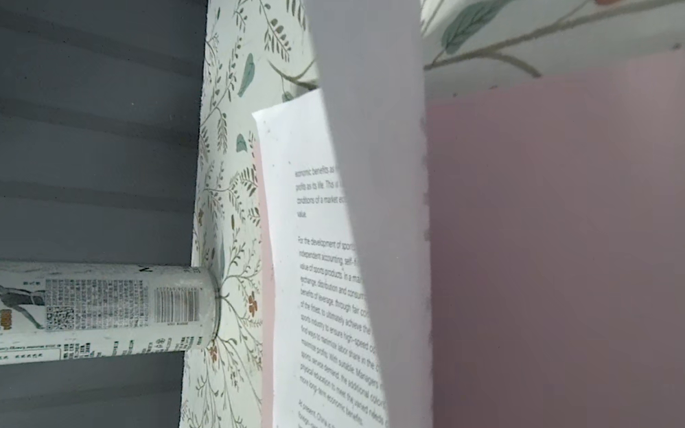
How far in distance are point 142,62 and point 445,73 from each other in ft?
1.182

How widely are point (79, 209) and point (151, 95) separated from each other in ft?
0.351

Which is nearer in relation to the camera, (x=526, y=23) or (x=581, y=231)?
(x=581, y=231)

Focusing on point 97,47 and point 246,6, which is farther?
point 97,47

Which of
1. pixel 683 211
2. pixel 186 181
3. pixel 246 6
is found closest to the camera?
pixel 683 211

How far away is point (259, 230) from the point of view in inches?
11.36

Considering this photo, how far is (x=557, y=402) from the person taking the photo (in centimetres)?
9.7

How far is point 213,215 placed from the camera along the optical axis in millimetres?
373

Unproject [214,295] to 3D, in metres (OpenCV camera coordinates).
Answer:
(-0.088, 0.056, 0.349)

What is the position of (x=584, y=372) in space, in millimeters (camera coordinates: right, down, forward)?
(54, 33, 92)

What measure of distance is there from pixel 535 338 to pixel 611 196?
3.7 centimetres

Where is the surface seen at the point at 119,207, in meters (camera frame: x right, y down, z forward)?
(-0.185, -0.001, 0.447)

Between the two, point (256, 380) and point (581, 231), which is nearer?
point (581, 231)

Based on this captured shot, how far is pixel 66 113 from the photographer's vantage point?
42.4 cm

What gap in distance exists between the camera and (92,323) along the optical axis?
31.1 centimetres

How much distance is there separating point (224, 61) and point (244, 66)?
4.9cm

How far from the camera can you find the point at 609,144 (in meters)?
0.094

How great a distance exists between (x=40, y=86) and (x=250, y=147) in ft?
0.673

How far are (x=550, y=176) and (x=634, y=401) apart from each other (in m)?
0.052

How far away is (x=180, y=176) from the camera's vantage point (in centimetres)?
46.6

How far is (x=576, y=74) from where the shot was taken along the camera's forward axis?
0.342 ft

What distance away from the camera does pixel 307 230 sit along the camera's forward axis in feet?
0.725

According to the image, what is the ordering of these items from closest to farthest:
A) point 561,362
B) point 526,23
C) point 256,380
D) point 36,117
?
point 561,362, point 526,23, point 256,380, point 36,117
